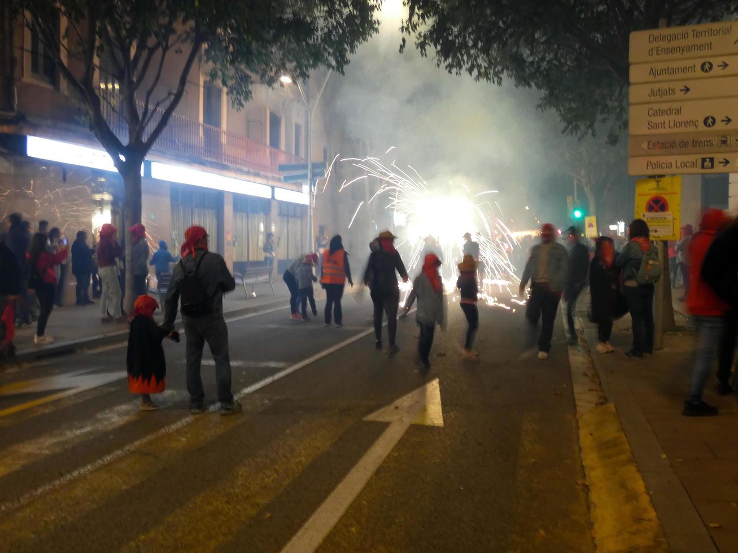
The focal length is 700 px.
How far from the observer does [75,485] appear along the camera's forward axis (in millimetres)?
4890

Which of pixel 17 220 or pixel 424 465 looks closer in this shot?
pixel 424 465

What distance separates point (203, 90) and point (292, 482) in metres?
22.7

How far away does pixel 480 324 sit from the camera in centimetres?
1453

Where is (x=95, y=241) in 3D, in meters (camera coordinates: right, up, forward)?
(-7.31, 0.93, 18.48)

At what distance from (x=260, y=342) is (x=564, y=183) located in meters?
46.8

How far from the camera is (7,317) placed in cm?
971

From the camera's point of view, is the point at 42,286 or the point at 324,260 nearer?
the point at 42,286

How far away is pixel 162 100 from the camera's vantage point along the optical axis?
13.9 metres

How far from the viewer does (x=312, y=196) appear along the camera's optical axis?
33.9m

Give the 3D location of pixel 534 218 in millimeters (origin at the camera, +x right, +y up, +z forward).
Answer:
(18484, 6469, 78274)

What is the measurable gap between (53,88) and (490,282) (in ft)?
65.8

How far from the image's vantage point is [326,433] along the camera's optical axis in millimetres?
6236

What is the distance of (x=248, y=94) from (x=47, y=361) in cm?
933

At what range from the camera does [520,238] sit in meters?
39.7

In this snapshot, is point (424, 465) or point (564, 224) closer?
point (424, 465)

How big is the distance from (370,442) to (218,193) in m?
22.2

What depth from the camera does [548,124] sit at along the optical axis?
103 feet

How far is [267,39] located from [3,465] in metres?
11.2

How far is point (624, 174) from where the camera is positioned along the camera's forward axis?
42.7m

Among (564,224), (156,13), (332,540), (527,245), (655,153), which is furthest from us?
(564,224)

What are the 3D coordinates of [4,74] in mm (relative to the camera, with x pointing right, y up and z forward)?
(-8185, 4529, 15500)

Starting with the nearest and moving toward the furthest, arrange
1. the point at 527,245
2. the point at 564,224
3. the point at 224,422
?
the point at 224,422
the point at 527,245
the point at 564,224
